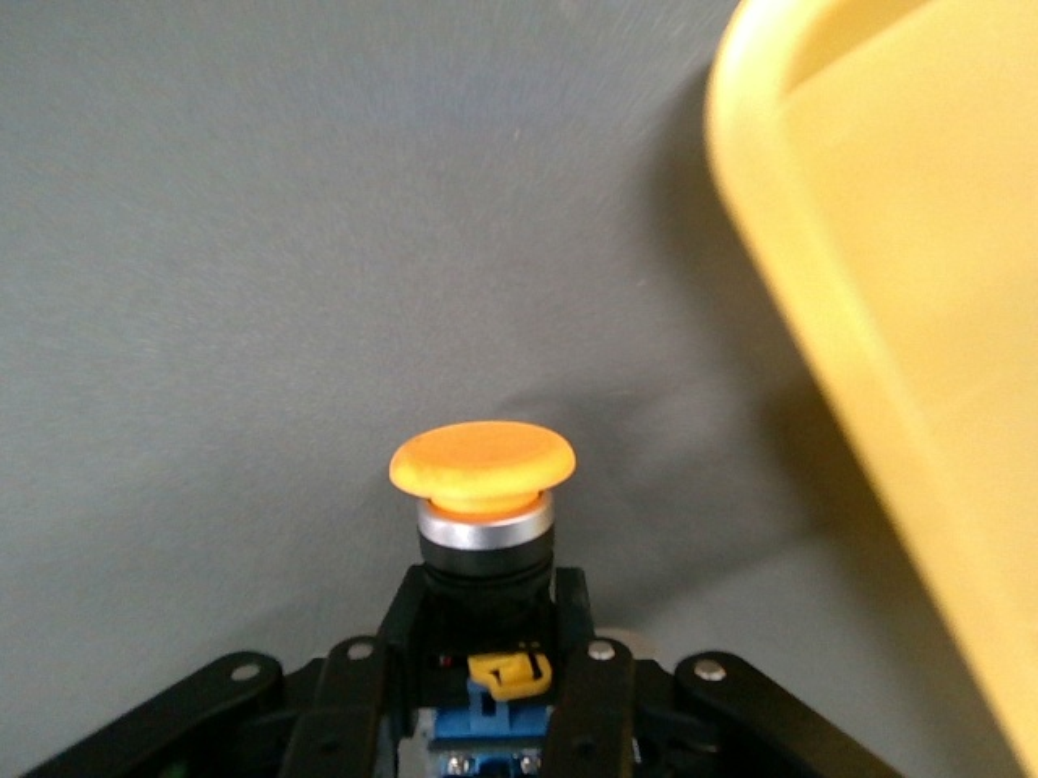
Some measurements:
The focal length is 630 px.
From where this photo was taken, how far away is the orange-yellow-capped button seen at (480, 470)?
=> 12.2 centimeters
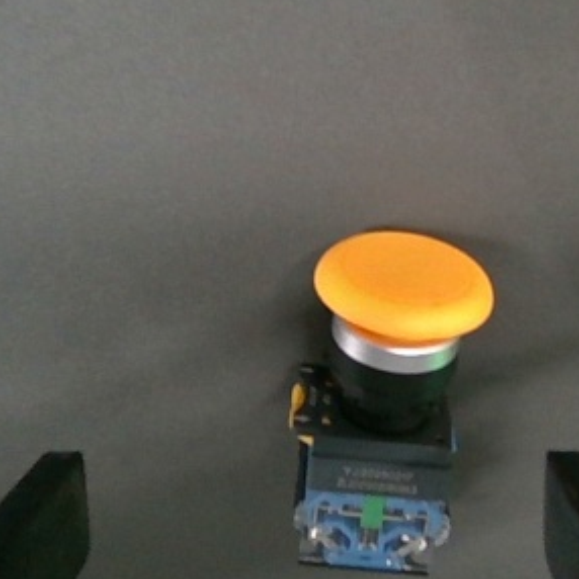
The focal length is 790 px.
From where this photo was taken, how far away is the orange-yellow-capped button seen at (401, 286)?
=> 17.1 centimeters
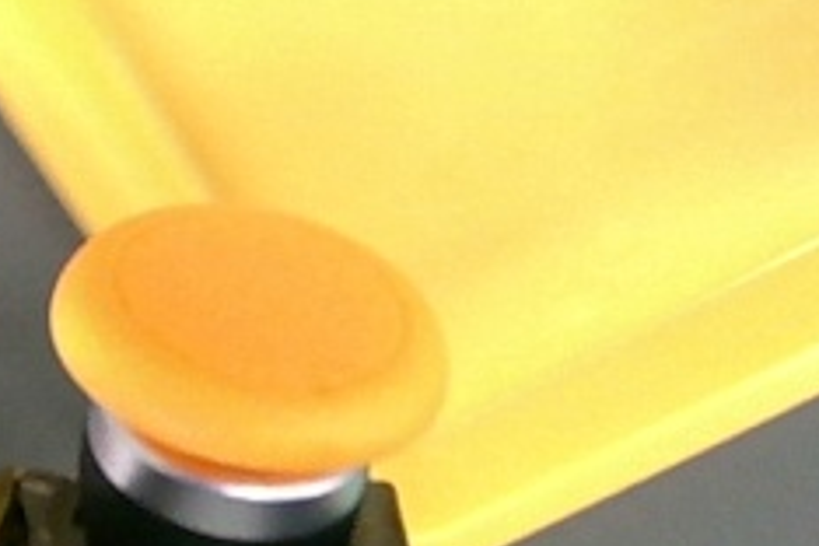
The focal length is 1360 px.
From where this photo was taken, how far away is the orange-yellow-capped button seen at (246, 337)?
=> 13.2 centimeters
